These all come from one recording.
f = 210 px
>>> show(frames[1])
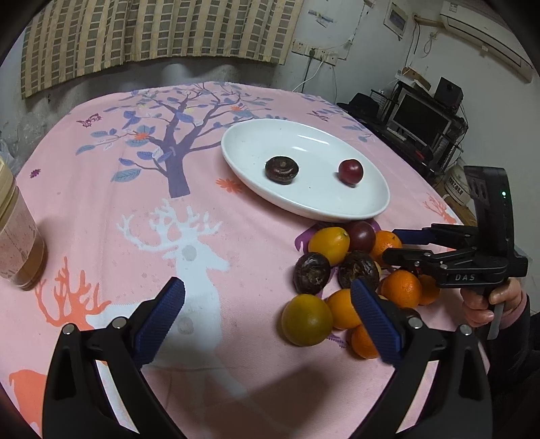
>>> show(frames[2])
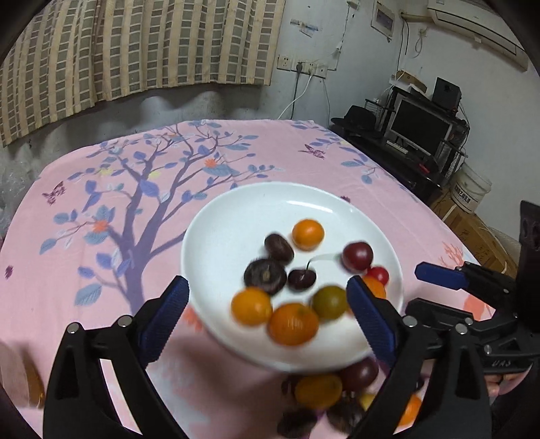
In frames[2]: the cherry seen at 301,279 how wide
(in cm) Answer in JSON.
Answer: {"estimate_cm": 2.9}
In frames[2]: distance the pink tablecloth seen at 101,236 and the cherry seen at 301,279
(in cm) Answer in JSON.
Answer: {"estimate_cm": 26.5}
